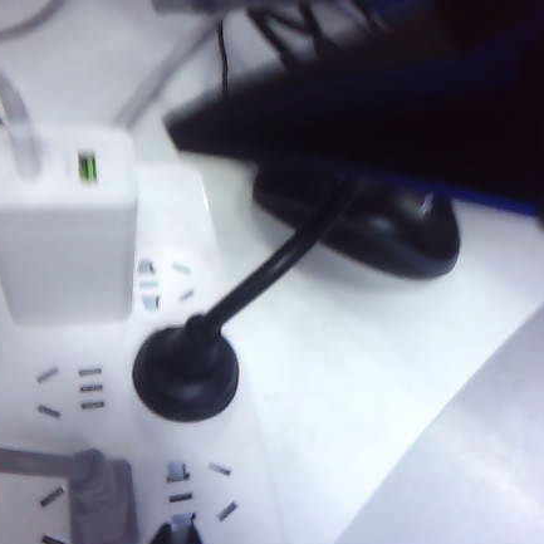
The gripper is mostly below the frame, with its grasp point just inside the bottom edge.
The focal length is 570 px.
- How far do the fingertips need to slide left or right to match up with the strip at (224,503)? (in inches)
- 0.2 inches to the right
- For this image, determine the depth of the strip at (224,503).
Options: 26.2 inches | 7.6 inches | 14.1 inches | 4.1 inches
- 7.6 inches
